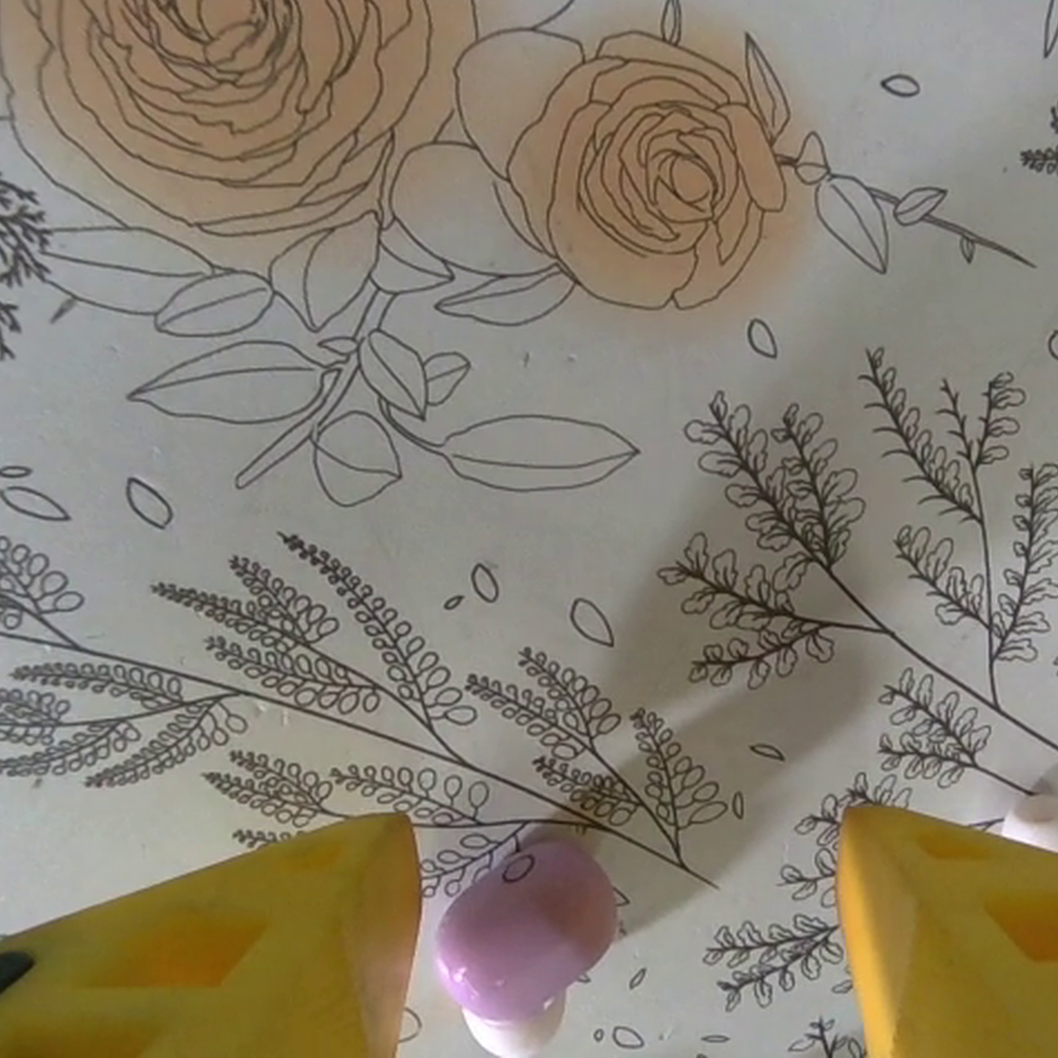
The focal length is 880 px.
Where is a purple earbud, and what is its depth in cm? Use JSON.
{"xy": [525, 943], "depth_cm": 9.9}
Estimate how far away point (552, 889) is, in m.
0.102
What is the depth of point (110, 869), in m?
0.095
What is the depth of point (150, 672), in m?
0.091
